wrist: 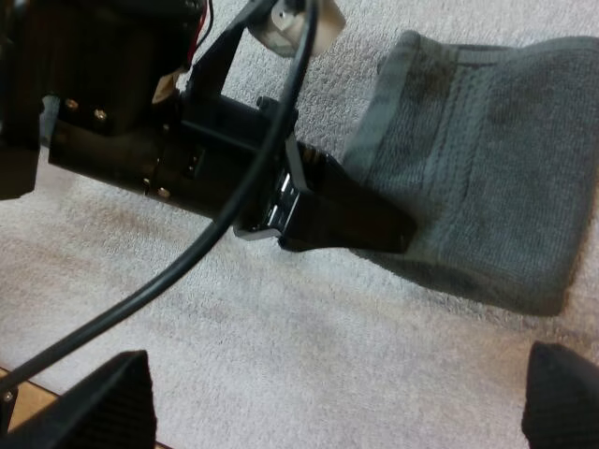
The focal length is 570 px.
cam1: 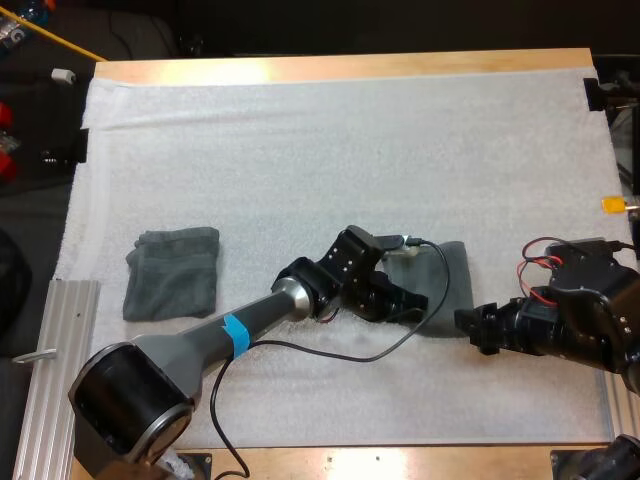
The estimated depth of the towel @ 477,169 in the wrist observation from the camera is 34.5 cm.
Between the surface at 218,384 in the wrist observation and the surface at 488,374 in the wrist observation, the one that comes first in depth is the surface at 488,374 in the wrist observation.
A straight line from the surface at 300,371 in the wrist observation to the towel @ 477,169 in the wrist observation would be 17.4 cm long.
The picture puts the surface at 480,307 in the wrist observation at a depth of 34.1 cm.
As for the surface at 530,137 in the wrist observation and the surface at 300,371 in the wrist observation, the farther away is the surface at 300,371 in the wrist observation.
